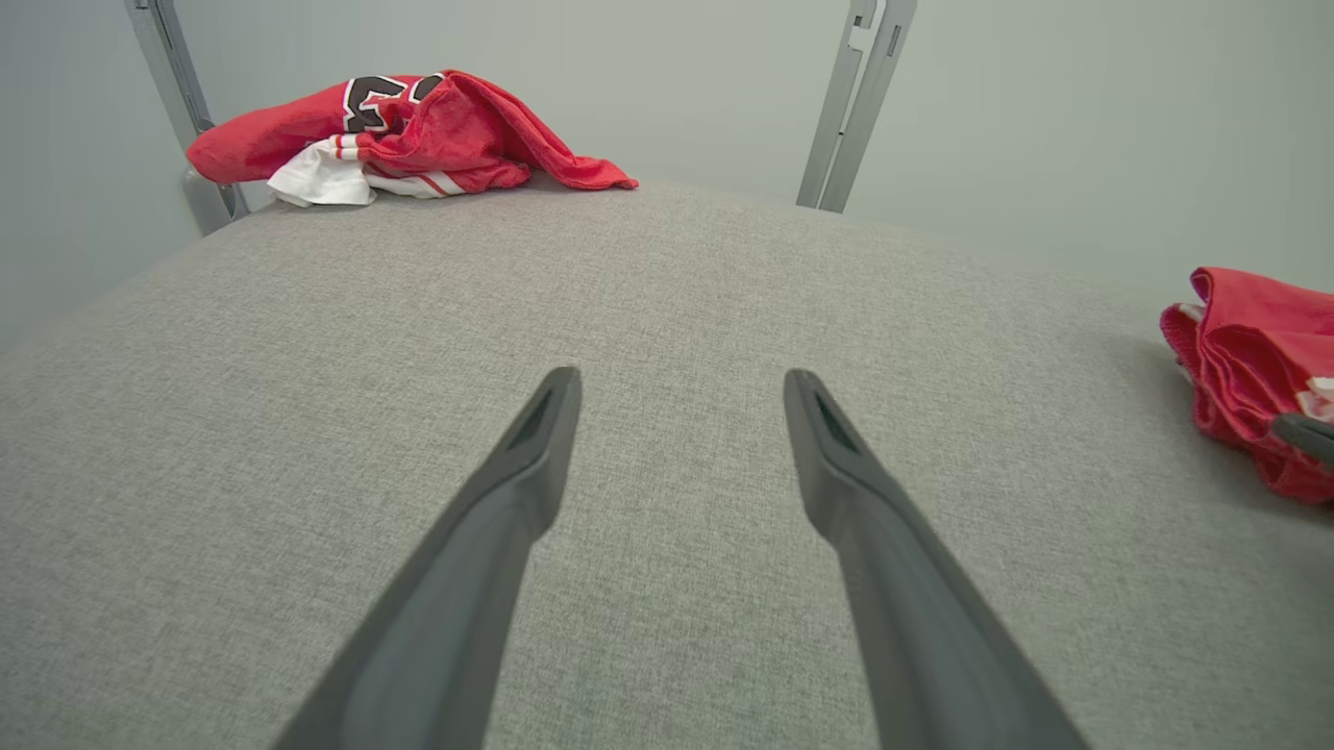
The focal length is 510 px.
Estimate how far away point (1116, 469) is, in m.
0.230
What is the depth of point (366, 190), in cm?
35.6
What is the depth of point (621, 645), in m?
0.163
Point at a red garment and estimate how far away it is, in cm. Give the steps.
Position in the image: (438, 123)
Edge pixels: (412, 173), (415, 76)
Span in the image = √((415 − 412)² + (173 − 76)²) = 97 px
True span ≈ 6.9 cm
Depth = focal length × true span ÷ span in the image = 510 × 6.9 ÷ 97 = 36.3 cm
